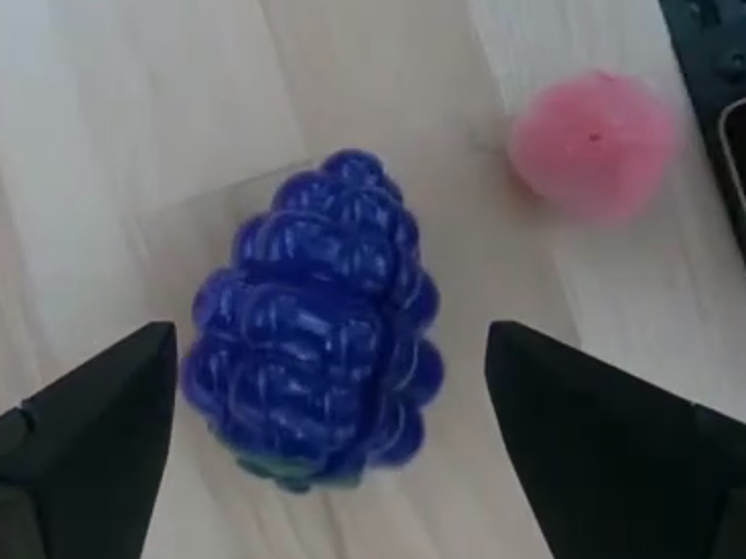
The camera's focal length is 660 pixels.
If the dark blue-purple berry and the pale pink fruit at x=592, y=139 were packed in a box in reverse order from how the photo shows them, which side would the dark blue-purple berry be on, left or right?
[1] left
[2] right
2
Poking the dark blue-purple berry so it drifts away from the pale pink fruit at x=592, y=139: left or right side, as the camera sees it?
[1] left
[2] right
2
